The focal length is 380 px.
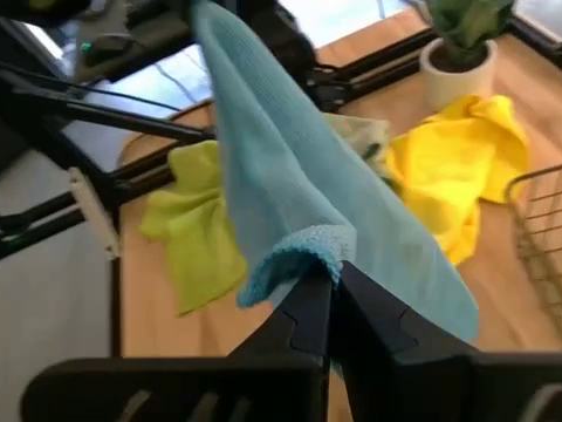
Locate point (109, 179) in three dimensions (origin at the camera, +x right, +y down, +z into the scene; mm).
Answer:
(-281, -51, 639)

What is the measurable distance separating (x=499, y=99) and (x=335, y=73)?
0.270 meters

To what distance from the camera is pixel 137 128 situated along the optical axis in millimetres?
576

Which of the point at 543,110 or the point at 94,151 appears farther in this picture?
the point at 94,151

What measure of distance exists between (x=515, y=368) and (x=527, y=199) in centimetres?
49.8

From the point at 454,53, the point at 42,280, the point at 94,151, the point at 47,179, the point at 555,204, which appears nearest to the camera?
the point at 555,204

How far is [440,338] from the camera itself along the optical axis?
62 millimetres

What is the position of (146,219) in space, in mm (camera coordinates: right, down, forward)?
(-211, 14, 614)

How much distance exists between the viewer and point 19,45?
227.3cm

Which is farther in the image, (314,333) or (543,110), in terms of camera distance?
(543,110)

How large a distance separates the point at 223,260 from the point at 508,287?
350 millimetres

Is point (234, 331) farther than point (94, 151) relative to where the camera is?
No

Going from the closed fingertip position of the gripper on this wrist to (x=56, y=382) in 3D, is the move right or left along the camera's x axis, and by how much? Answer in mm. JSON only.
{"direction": "left", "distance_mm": 37}

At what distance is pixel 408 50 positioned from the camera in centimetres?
64.4

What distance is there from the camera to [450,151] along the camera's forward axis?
49.7 cm

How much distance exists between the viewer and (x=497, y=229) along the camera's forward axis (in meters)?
0.441

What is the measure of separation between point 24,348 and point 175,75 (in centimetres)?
140.4

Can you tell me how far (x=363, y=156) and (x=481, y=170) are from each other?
0.151 meters

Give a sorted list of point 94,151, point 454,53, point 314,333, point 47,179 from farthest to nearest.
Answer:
point 47,179 → point 94,151 → point 454,53 → point 314,333

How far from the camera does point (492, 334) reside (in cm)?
38.1

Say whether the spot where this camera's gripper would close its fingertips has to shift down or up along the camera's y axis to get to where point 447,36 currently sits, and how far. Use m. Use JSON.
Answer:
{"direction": "up", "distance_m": 0.242}

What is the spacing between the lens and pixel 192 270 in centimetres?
53.5

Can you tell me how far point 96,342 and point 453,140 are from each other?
4.940ft

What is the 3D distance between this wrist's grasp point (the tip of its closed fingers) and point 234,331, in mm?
394

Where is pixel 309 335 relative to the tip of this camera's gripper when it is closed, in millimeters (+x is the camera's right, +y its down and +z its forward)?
(-11, 2, -44)

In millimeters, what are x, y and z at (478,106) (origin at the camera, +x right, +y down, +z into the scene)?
(270, -143, 506)

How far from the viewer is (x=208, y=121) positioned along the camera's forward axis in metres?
0.724
